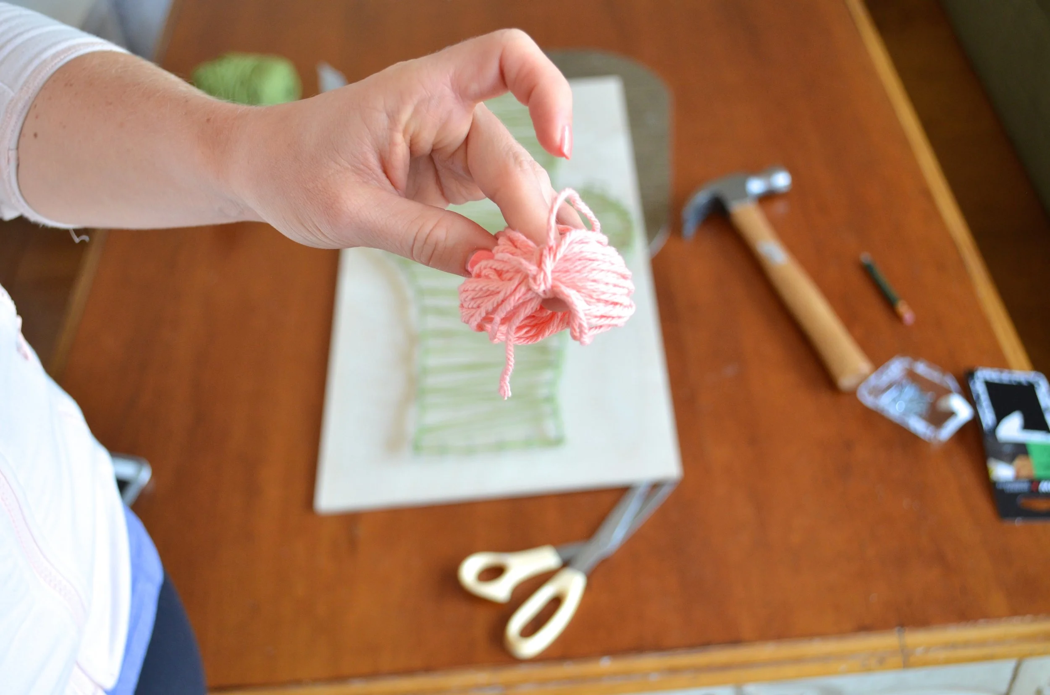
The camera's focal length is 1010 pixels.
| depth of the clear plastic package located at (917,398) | 40 inches |
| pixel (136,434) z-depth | 42 inches |
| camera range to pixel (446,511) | 39 inches |
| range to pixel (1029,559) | 37 inches |
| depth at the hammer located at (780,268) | 42 inches |
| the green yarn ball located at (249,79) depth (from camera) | 48 inches |
